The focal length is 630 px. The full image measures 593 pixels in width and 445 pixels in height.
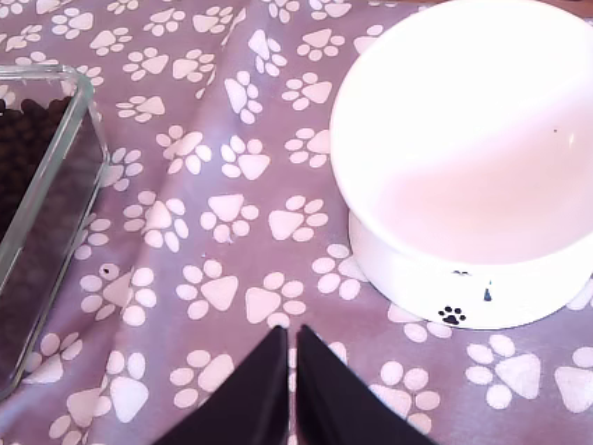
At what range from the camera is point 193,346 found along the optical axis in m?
0.308

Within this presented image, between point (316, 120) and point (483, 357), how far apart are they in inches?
6.94

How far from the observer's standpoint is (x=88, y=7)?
0.496 m

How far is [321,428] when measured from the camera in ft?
0.306

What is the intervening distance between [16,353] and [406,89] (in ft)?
0.729

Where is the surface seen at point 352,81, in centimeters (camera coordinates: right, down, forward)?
(2.6, -6.5, 29.1)

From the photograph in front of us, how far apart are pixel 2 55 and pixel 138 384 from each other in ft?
1.024

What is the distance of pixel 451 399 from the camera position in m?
0.275

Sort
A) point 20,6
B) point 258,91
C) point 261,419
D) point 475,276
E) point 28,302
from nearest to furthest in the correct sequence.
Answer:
point 261,419, point 475,276, point 28,302, point 258,91, point 20,6

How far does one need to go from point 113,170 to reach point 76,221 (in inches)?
1.75

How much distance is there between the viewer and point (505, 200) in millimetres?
284

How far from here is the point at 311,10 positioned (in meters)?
0.453

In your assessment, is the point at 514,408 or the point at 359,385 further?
the point at 514,408

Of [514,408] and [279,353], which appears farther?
[514,408]

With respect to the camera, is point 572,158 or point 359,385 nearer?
point 359,385

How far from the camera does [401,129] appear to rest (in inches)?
12.00

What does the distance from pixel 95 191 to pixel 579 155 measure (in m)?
0.257

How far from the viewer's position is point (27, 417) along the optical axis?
0.294 meters

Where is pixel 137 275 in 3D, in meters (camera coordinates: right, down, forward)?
(-0.078, 0.026, 0.307)

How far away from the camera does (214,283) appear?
0.327 metres

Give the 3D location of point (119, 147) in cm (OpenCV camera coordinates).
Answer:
(-11.1, -4.7, 39.4)

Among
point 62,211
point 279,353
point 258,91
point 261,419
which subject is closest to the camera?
point 261,419

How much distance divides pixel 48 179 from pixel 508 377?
232 millimetres
